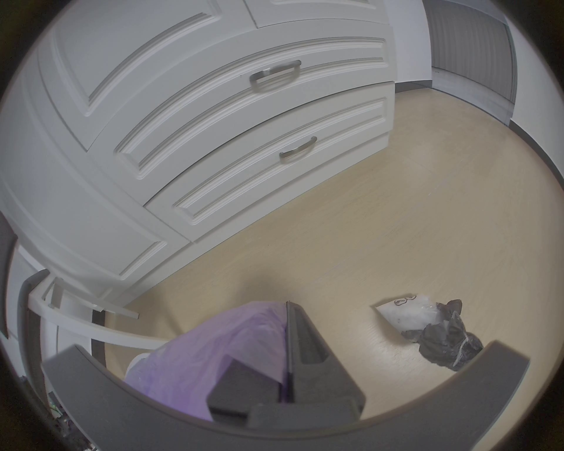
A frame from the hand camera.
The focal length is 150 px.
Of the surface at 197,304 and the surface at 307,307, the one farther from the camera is the surface at 197,304.
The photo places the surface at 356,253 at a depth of 13.4 inches.
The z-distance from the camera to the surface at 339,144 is 15.7 inches.
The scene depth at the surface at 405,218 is 13.3 inches.
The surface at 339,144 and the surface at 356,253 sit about 12.3 inches from each other.
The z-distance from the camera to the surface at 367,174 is 18.0 inches.
